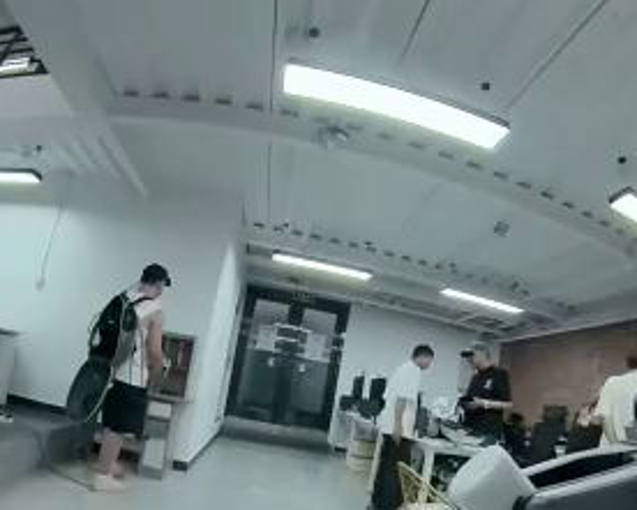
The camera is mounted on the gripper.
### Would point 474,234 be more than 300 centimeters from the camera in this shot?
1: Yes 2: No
1: Yes

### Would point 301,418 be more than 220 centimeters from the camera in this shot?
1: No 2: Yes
2: Yes

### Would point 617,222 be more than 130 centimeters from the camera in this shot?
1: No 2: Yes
2: Yes

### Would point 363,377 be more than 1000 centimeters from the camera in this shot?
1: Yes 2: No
2: No

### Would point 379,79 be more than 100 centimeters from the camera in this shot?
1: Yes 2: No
1: Yes

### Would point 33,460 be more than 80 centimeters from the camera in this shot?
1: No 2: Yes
2: Yes

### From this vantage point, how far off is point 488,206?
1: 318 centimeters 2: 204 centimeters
1: 318 centimeters

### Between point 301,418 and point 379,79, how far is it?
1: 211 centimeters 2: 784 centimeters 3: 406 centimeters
3: 406 centimeters

